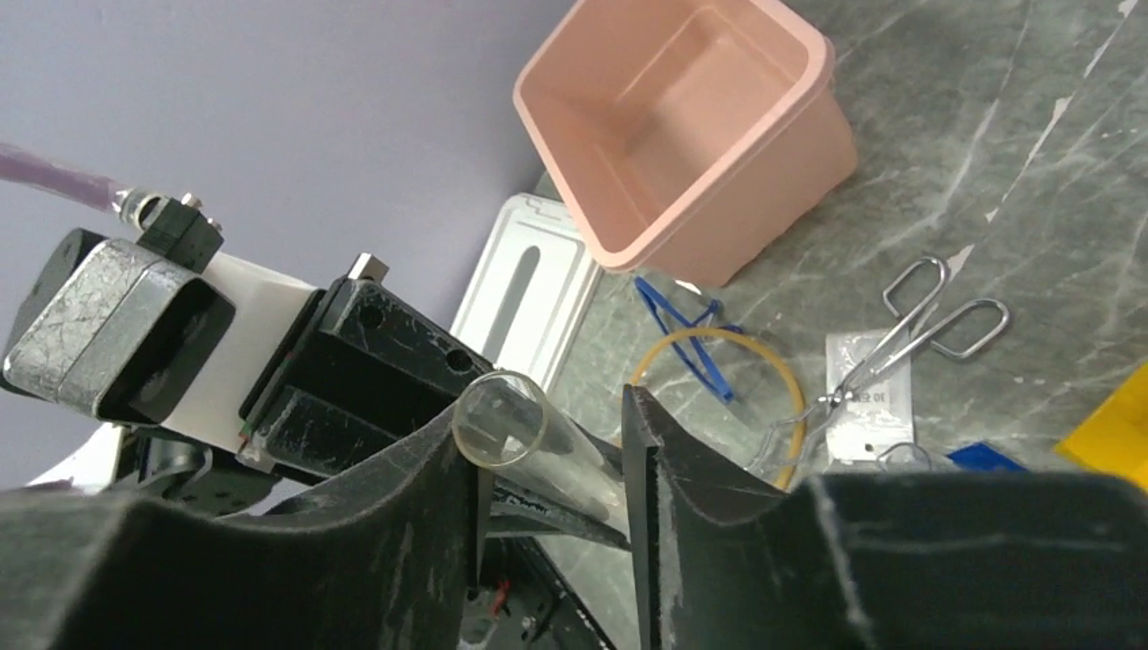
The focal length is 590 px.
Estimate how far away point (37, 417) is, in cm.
58.0
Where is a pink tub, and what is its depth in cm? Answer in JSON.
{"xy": [705, 203], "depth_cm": 40.5}
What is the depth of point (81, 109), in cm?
50.5
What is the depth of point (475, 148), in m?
0.738
